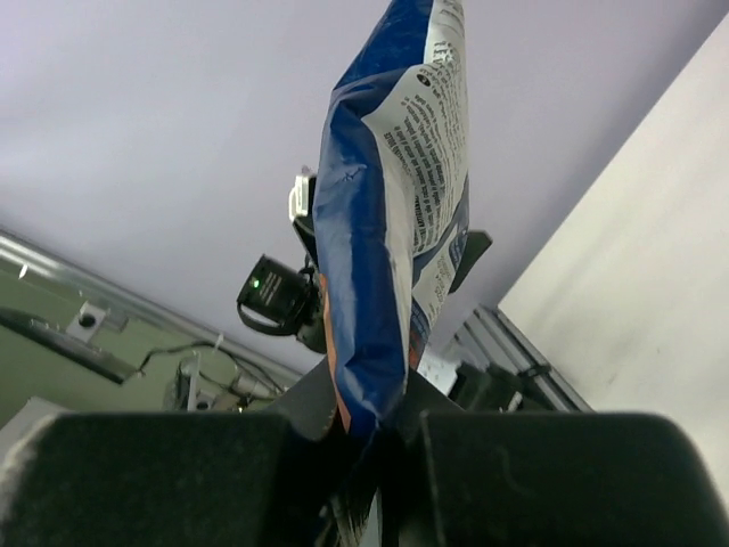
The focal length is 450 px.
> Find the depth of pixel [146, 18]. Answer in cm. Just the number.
61.4
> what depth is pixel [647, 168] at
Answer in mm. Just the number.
636
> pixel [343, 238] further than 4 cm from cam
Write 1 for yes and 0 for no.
1
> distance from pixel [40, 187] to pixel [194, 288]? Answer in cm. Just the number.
27.3
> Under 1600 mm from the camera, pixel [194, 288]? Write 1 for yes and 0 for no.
1
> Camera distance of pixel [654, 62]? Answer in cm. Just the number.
70.2
